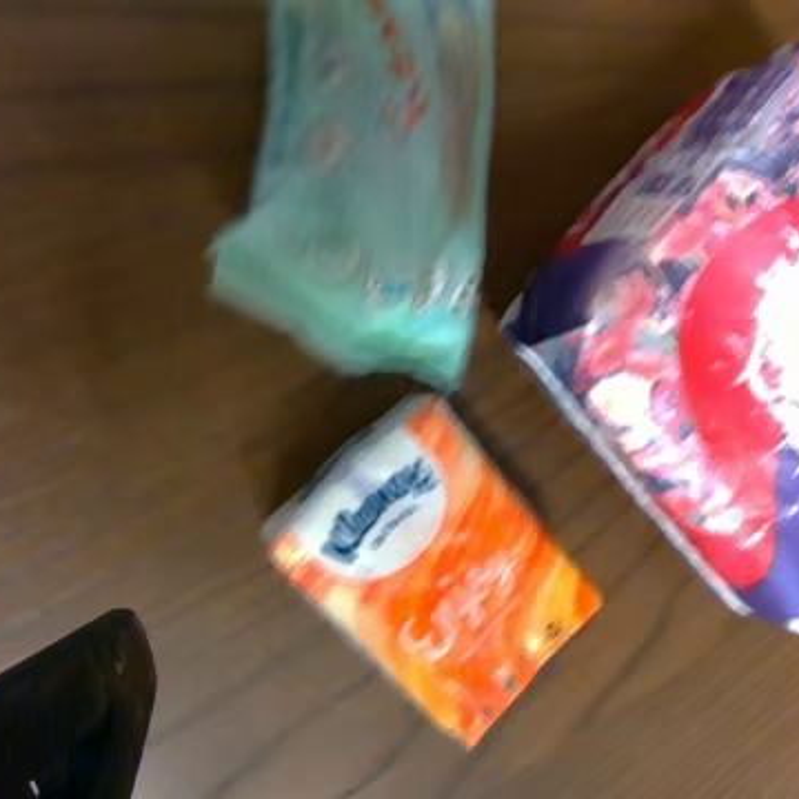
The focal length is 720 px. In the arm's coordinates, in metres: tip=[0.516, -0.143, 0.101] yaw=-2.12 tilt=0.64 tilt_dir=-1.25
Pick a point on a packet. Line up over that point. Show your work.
Packet: at (409, 542)
Where the gripper would land: (352, 565)
Error right in the image ≈ 0.014 m
Error up in the image ≈ 0.005 m
Image right, in the arm's axes = (cos(yaw), sin(yaw)) = (cos(-2.12), sin(-2.12)) = (-0.522, -0.853)
Image up, in the arm's axes = (-sin(yaw), cos(yaw)) = (0.853, -0.522)
Move = error right × image right + error up × image up = 0.014 × (-0.522, -0.853) + 0.005 × (0.853, -0.522) = (-0.003, -0.015) m
New position = tip + move = (0.516, -0.143) + (-0.003, -0.015) = (0.513, -0.158) m
Length of the move = √((-0.003)² + (-0.015)²) = 0.015 m
Lined up already (within 0.02 m)? 0.015 < 0.02, so yes
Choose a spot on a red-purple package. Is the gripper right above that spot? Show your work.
Red-purple package: at (760, 322)
Where the gripper would land: (352, 565)
Error right in the image ≈ 0.092 m
Error up in the image ≈ 0.057 m
Image right, in the arm's axes = (cos(yaw), sin(yaw)) = (cos(-2.12), sin(-2.12)) = (-0.522, -0.853)
Image up, in the arm's axes = (-sin(yaw), cos(yaw)) = (0.853, -0.522)
Move = error right × image right + error up × image up = 0.092 × (-0.522, -0.853) + 0.057 × (0.853, -0.522) = (0.001, -0.108) m
New position = tip + move = (0.516, -0.143) + (0.001, -0.108) = (0.517, -0.251) m
Length of the move = √(0.001² + (-0.108)²) = 0.108 m
Lined up (within 0.02 m)? 0.108 ≥ 0.02, so no
